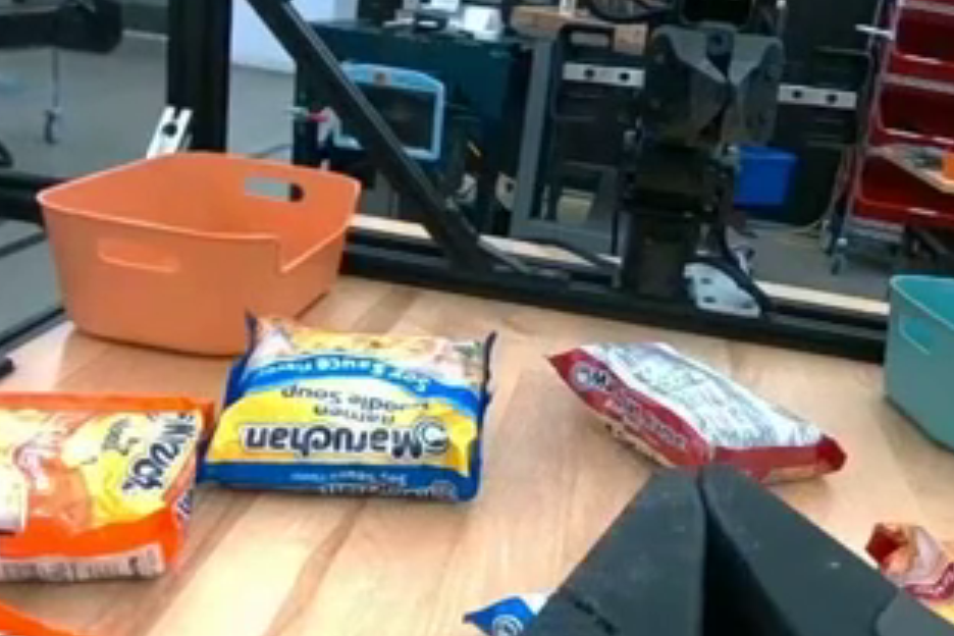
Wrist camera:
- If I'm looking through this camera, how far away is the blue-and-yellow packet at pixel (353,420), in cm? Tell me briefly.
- 45.1 cm, roughly.
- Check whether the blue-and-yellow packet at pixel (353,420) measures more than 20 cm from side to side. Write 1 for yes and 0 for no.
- 0
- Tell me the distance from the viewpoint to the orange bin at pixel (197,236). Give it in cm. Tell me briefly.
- About 53.9 cm.
